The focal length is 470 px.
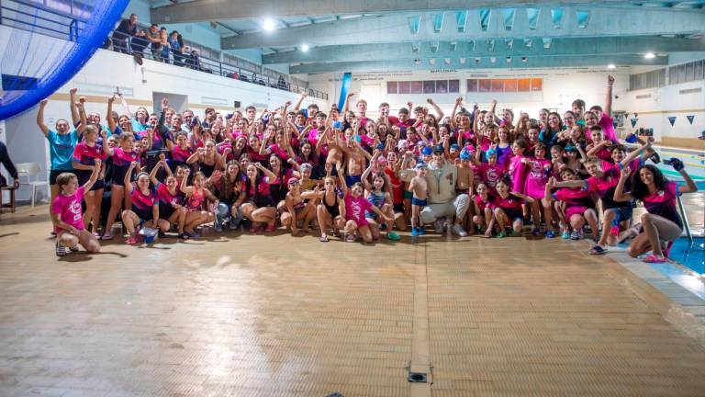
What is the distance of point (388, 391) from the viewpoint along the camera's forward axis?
2.71 m

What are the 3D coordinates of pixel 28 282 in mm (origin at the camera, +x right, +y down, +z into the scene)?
(-3281, 852, 4770)

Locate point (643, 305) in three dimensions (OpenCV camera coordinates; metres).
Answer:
(2.44, 0.89, 3.94)

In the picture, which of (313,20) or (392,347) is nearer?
(392,347)

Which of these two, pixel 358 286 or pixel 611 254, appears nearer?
pixel 358 286

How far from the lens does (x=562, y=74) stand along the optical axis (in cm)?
3128

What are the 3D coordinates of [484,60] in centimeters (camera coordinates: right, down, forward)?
(766, -804, 2736)

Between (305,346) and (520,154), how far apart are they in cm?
478

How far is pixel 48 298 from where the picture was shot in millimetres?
4301

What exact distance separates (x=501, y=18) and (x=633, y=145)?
1052 centimetres

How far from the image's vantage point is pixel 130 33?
1334 centimetres

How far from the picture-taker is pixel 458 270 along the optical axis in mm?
5105

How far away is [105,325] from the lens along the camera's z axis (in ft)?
12.1

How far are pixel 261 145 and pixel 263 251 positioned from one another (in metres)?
2.21

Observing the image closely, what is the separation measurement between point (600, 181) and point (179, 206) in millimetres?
5792

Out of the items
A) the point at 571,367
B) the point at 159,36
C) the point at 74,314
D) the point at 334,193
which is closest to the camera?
the point at 571,367

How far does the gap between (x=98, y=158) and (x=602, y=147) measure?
7.06 metres

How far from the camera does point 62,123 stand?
684 centimetres

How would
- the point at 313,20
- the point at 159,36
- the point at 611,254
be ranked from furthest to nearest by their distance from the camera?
the point at 313,20 > the point at 159,36 > the point at 611,254

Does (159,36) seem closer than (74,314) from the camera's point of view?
No

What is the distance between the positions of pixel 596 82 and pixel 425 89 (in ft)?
36.4

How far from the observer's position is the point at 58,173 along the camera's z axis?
22.6 ft

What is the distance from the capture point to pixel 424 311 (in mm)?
3908
